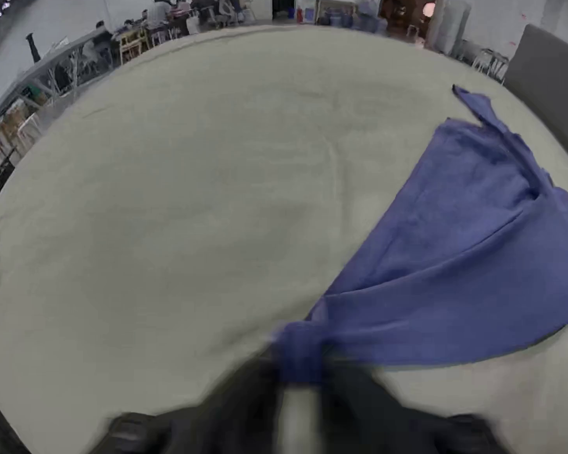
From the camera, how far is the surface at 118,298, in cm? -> 13 centimeters
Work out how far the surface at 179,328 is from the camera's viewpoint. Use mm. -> 122 millimeters
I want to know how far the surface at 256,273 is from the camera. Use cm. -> 14 centimeters
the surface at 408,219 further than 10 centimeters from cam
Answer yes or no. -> Yes
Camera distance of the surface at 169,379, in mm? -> 105 millimeters
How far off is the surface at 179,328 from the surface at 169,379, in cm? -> 3 centimeters
